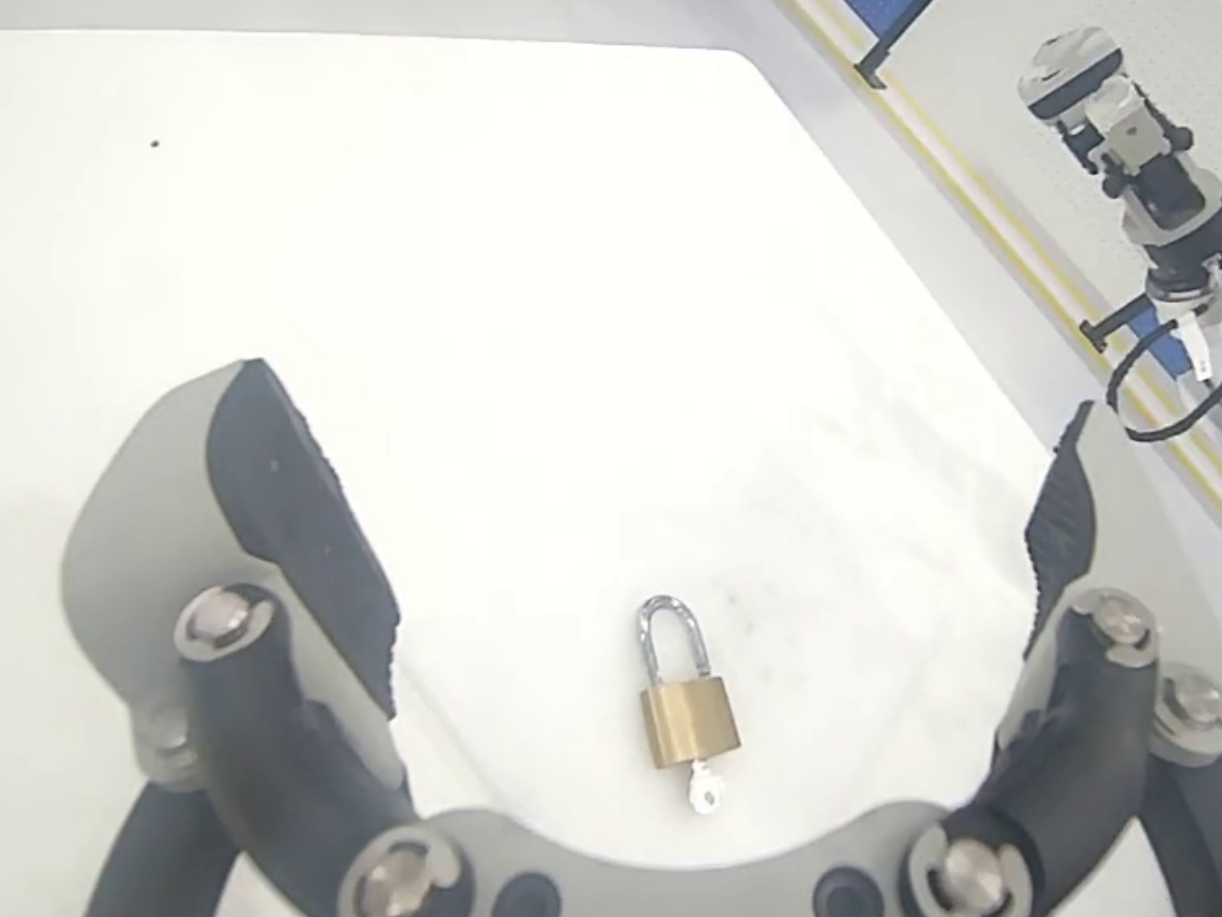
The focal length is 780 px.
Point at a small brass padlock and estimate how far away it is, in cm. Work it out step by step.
Location: (687, 715)
Edges: (654, 596), (712, 809)
Span in pixels = sqrt((712 - 654)**2 + (809 - 596)**2) = 221 px
Physical span ~ 9.9 cm
Distance from the camera = focal length * physical span / span in pixels = 780 * 9.9 / 221 = 34.9 cm
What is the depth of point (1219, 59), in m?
2.44
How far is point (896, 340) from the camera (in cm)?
69.9
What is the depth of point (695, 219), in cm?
59.5
